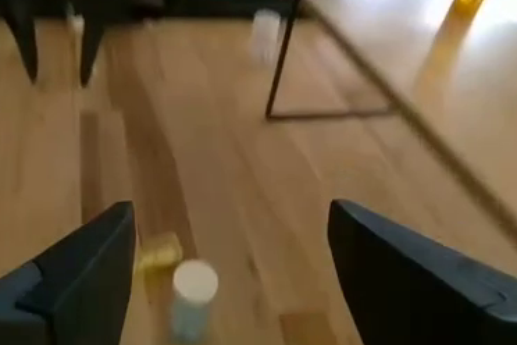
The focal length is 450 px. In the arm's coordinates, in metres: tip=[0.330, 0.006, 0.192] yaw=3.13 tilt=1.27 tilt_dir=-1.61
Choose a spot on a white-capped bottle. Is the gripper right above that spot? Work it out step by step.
White-capped bottle: pixel (191, 298)
Spot straight below the gripper: below the image
Gap right in the image ≈ 0.000 m
Gap up in the image ≈ 0.073 m
Image right, in the arm's axes = (cos(yaw), sin(yaw)) = (cos(3.13), sin(3.13)) = (-1.000, 0.012)
Image up, in the arm's axes = (-sin(yaw), cos(yaw)) = (-0.012, -1.000)
Move = gap right × image right + gap up × image up = 0.000 × (-1.000, 0.012) + 0.073 × (-0.012, -1.000) = (-0.001, -0.073) m
Goal = tip + move = (0.330, 0.006) + (-0.001, -0.073) = (0.329, -0.067) m
Distance to move = √((-0.001)² + (-0.073)²) = 0.073 m
Lined up (within 0.02 m)? 0.073 ≥ 0.02, so no
